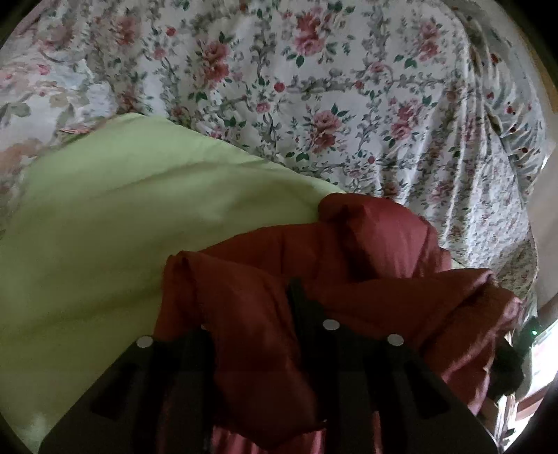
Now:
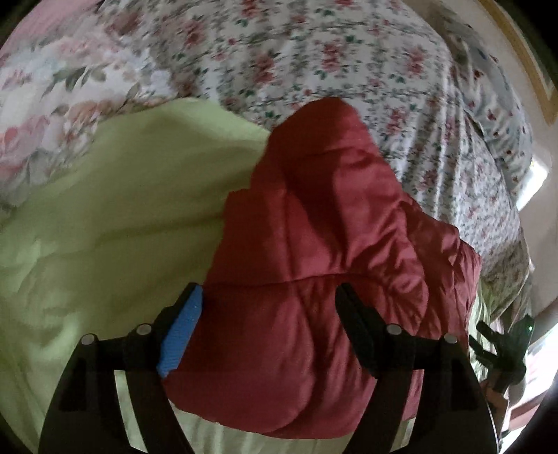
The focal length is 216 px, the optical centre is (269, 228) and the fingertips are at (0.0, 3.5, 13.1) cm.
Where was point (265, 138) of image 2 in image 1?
[226, 155]
